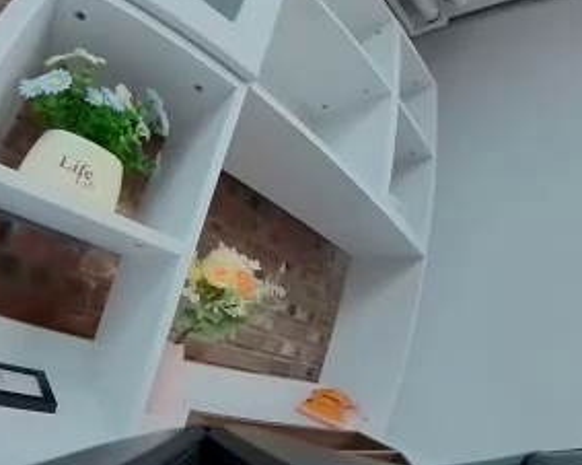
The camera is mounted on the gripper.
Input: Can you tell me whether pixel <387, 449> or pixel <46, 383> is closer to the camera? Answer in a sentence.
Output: Comparing how far pixel <387, 449> and pixel <46, 383> are from the camera, the nearer is pixel <387, 449>.
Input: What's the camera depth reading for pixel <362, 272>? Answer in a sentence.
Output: From where the picture was taken, pixel <362, 272> is about 38.9 inches away.
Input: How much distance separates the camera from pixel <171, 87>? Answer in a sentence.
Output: Pixel <171, 87> is at a depth of 16.2 inches.
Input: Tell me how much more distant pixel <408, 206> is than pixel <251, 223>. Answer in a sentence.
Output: From the viewpoint, pixel <408, 206> is farther than pixel <251, 223> by approximately 5.2 inches.
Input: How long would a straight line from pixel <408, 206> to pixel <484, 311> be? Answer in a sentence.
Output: The straight-line distance between pixel <408, 206> and pixel <484, 311> is 16.0 inches.
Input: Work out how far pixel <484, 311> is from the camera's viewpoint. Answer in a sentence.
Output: Looking through the camera, pixel <484, 311> is about 36.8 inches away.
